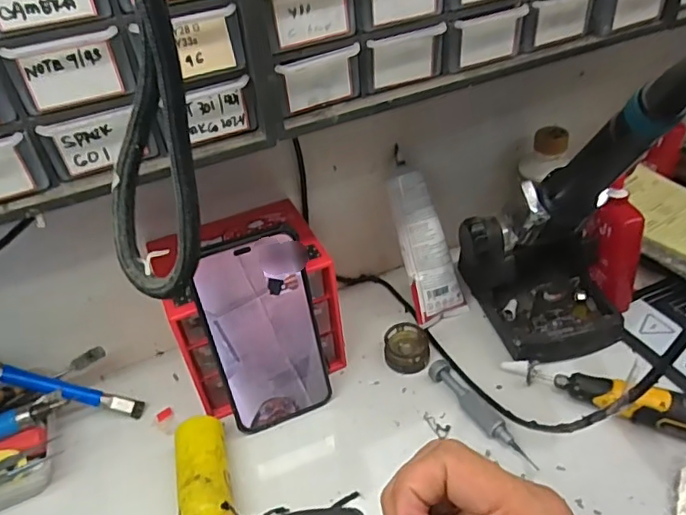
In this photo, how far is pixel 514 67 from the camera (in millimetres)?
349

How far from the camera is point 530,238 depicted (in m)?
0.452

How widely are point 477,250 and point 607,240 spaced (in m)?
0.112

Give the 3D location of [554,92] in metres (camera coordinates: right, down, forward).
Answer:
(0.215, -0.168, 0.563)

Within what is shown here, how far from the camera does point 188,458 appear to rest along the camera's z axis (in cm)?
38.7

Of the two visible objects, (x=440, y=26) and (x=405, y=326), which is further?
(x=405, y=326)

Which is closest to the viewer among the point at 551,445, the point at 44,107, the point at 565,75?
the point at 44,107

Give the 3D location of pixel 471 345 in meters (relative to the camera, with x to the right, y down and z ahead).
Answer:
(0.113, 0.077, 0.487)

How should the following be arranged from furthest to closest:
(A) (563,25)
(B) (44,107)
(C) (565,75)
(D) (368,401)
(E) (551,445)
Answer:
1. (C) (565,75)
2. (D) (368,401)
3. (E) (551,445)
4. (A) (563,25)
5. (B) (44,107)

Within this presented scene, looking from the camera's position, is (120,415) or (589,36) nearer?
(589,36)

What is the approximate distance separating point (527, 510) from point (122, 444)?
1.103 ft

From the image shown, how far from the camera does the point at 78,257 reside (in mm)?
440

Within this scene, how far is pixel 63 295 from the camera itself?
446 mm

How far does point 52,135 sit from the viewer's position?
0.879ft

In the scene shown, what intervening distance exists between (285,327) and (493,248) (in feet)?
0.615

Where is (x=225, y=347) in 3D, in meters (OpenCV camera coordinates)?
(-0.083, 0.064, 0.391)

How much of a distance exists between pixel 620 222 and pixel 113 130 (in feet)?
1.268

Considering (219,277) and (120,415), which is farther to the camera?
(120,415)

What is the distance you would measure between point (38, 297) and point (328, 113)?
28.7 cm

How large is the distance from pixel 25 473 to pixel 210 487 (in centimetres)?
14.2

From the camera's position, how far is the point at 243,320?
388mm

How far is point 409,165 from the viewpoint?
1.642 feet

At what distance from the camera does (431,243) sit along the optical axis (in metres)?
0.489
